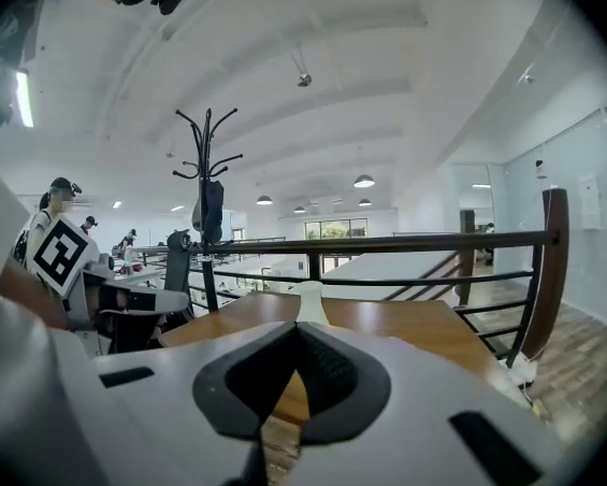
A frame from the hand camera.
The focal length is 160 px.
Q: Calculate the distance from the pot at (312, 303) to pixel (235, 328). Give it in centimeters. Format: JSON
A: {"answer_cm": 35.8}
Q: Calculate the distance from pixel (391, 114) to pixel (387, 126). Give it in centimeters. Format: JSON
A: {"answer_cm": 38.6}
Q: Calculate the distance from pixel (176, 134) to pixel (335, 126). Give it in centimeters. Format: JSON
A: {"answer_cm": 370.4}
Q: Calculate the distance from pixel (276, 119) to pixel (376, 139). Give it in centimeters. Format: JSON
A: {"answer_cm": 259.1}
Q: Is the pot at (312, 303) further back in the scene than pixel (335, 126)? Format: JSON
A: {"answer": false}
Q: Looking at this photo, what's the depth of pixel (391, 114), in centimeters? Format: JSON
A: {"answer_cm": 281.1}
